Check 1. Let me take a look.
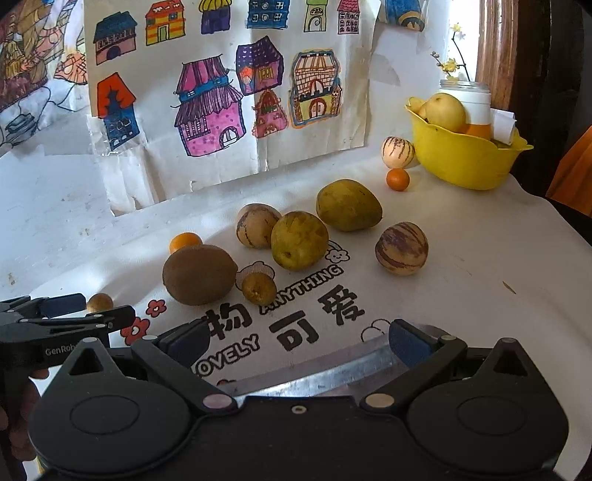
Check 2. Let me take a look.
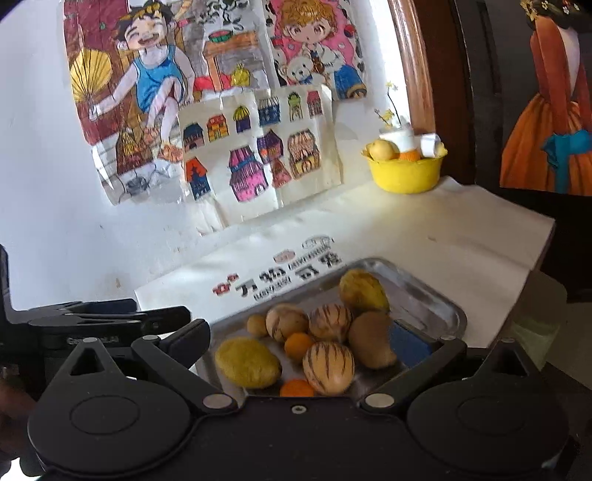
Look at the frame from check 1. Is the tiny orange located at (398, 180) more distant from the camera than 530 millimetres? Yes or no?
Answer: No
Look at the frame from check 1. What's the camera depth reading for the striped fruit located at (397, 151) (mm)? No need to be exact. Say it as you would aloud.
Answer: Three hundred eighty-three millimetres
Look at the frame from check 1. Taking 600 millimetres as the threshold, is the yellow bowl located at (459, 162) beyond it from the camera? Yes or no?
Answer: No
